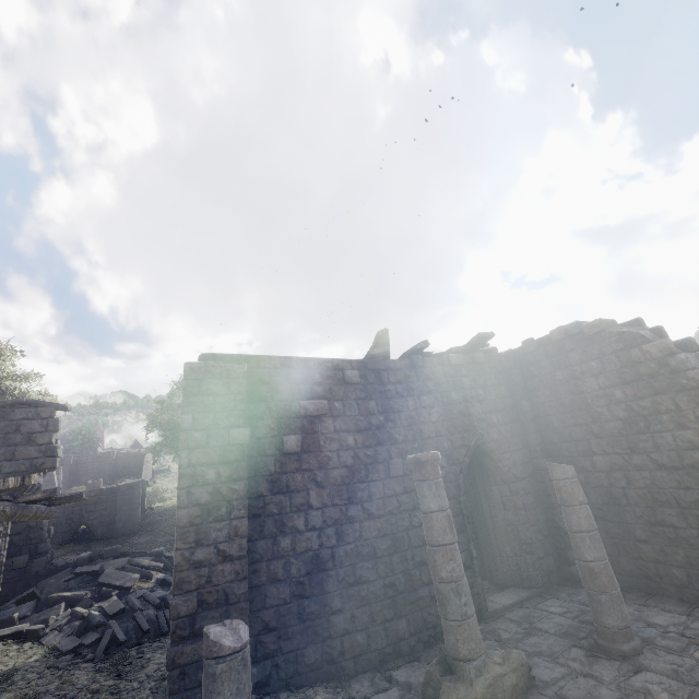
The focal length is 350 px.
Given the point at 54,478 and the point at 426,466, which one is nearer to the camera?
the point at 426,466

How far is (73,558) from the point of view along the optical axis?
1786 cm

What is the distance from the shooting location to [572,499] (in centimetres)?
720

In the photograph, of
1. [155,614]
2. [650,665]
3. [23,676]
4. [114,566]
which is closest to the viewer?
[650,665]

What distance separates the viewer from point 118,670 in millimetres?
7496

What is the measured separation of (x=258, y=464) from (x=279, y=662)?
370 cm

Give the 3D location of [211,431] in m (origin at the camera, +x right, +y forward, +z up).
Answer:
(-2.89, 7.30, -1.72)

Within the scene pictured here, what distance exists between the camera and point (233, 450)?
24.1 feet

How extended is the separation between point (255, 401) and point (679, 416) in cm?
970

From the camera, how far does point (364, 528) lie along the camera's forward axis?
27.0 feet

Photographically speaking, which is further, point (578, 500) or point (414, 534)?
point (414, 534)

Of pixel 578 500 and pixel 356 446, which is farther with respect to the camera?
pixel 356 446

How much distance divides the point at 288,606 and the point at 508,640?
475 cm

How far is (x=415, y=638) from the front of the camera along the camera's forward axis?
784 centimetres

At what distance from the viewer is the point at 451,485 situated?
9.61 m

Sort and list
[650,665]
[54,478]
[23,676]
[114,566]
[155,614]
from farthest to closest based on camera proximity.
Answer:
[54,478] → [114,566] → [155,614] → [23,676] → [650,665]

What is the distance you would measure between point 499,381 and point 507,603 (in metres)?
6.18

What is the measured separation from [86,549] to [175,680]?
19.4 meters

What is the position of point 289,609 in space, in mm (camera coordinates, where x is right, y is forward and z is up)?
(-1211, 7113, -5302)

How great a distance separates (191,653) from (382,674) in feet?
12.4

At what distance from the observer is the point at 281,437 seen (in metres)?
8.20

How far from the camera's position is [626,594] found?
335 inches

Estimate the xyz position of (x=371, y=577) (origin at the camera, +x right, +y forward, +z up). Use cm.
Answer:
(51, 792, -516)
